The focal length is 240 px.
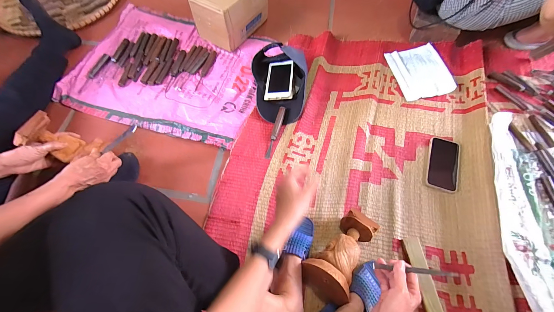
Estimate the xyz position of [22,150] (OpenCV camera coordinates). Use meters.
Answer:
(-0.600, -0.014, 0.558)

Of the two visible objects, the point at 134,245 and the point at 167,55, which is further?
the point at 167,55

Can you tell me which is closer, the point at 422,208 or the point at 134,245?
the point at 134,245

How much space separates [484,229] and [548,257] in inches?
5.60

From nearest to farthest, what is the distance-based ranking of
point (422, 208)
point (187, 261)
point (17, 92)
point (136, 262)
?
point (136, 262) < point (187, 261) < point (422, 208) < point (17, 92)

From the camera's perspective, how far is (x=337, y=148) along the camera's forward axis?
702 millimetres

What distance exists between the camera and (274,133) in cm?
70.8

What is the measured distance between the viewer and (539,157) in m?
0.667

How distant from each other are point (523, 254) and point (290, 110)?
0.683 meters

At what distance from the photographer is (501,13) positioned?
0.667 metres

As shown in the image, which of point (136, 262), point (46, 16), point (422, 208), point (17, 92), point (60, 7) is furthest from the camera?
point (60, 7)

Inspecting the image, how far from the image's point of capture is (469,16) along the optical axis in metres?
0.703

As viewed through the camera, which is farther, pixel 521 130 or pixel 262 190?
pixel 521 130

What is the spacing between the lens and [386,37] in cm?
89.5

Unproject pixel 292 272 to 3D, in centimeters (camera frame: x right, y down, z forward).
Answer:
(3.3, 24.7, 50.0)

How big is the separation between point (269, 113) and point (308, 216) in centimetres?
32.8

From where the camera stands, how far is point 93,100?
0.787 metres

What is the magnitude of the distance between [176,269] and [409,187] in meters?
0.608

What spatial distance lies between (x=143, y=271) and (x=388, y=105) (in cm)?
77.0

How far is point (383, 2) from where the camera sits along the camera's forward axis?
39.71 inches

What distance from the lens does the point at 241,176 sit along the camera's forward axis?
0.663 metres

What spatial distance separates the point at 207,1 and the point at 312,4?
1.536 feet

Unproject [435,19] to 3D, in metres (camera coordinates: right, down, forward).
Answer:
(0.529, -0.456, 0.790)
